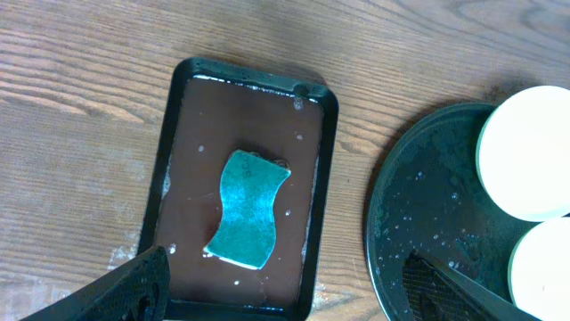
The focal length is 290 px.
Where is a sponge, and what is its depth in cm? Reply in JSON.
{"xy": [242, 243], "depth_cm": 31.4}
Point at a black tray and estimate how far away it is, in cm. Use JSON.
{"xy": [212, 69], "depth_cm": 33.9}
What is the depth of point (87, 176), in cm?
31.7
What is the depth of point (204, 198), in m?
0.34
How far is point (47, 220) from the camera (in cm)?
30.5
